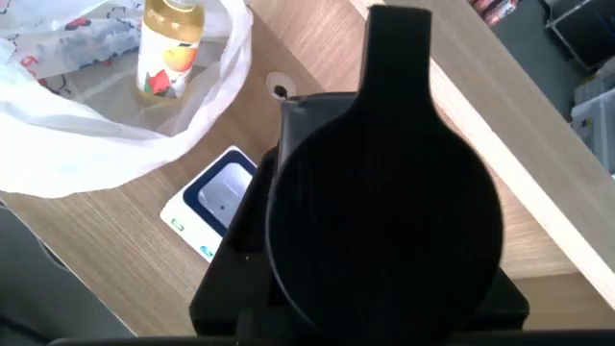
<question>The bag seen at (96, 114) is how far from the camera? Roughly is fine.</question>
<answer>About 31 centimetres</answer>
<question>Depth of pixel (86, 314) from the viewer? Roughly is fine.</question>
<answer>About 78 centimetres</answer>
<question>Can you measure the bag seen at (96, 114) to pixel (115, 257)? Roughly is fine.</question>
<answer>About 15 centimetres</answer>
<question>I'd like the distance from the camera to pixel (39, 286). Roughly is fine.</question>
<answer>About 75 centimetres</answer>
